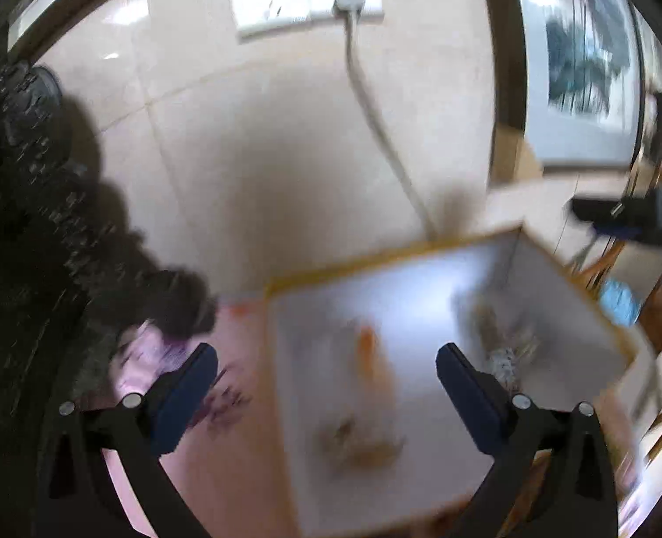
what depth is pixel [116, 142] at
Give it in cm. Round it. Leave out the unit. 24
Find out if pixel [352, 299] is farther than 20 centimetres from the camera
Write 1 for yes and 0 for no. 1
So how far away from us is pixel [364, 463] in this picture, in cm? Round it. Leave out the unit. 21
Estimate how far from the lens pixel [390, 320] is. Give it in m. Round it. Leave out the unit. 0.33
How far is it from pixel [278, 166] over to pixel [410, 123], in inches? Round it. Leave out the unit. 7
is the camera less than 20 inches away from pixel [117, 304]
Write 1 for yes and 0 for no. 1
